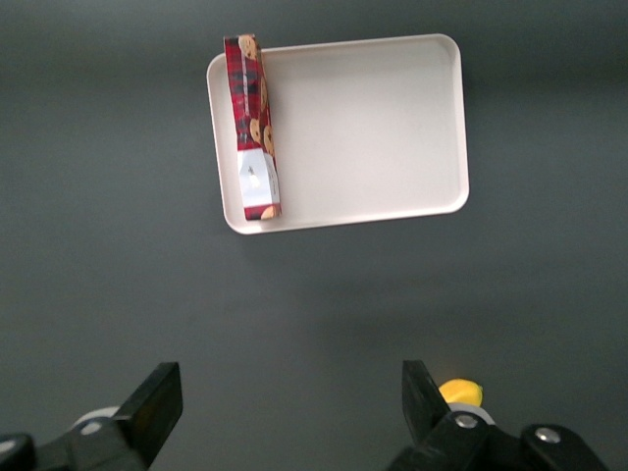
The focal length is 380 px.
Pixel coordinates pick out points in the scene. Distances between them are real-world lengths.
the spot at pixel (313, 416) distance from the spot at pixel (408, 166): 42 cm
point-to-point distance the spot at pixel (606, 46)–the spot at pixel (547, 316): 40 cm
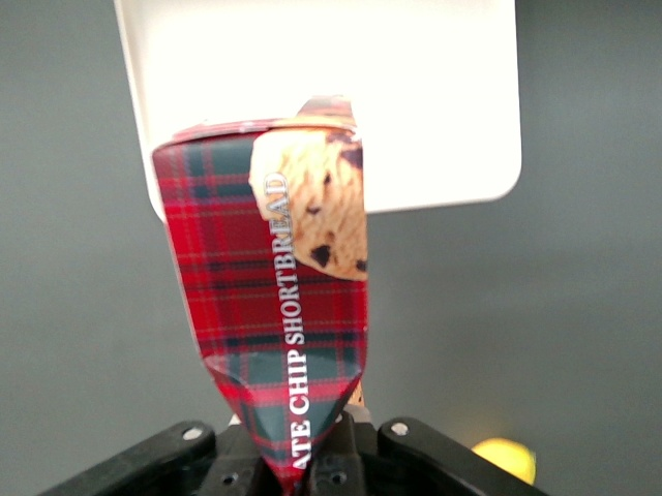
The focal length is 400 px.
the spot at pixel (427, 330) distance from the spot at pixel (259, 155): 39 cm
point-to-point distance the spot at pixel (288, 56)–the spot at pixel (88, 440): 48 cm
